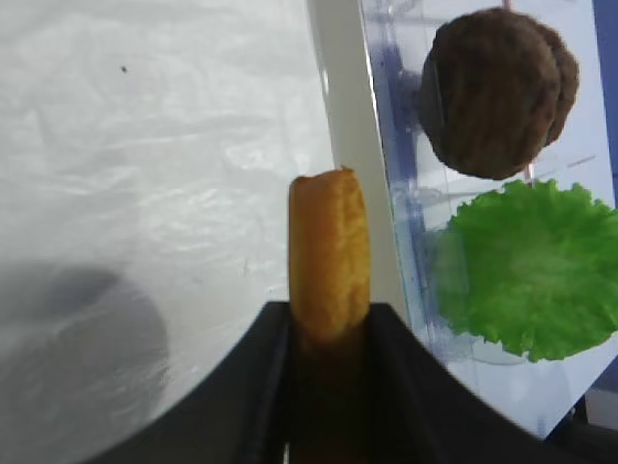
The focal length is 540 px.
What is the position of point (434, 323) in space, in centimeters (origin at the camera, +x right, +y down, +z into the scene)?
(8.0, 5.8, 34.6)

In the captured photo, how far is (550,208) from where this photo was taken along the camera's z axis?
29.6 cm

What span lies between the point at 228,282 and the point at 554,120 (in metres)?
0.18

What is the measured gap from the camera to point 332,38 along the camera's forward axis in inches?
11.08

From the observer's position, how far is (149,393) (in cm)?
22.0

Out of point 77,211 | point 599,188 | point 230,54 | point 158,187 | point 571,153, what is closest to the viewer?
point 77,211

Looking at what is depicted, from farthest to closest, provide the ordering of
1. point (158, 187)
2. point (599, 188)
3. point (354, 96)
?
point (599, 188), point (354, 96), point (158, 187)

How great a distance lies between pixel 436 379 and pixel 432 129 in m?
0.25

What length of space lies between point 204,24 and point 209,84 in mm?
26

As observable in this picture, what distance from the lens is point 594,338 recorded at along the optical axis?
1.006ft

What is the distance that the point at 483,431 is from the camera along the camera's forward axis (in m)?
0.07

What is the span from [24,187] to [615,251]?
0.957ft

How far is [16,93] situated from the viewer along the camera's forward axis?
190mm

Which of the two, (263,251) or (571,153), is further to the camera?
(571,153)

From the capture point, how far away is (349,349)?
4.33 inches

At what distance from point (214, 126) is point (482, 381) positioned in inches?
10.78

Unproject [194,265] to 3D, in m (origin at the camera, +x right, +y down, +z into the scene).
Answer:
(-0.049, 0.014, 0.233)

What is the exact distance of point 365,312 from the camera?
113 mm

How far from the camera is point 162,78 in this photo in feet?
0.74

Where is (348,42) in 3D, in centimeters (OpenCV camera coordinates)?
(2.0, -9.8, 27.7)

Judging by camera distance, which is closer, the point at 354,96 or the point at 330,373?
the point at 330,373

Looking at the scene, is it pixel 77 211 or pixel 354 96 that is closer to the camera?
pixel 77 211

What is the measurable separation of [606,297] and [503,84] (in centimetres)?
13.6
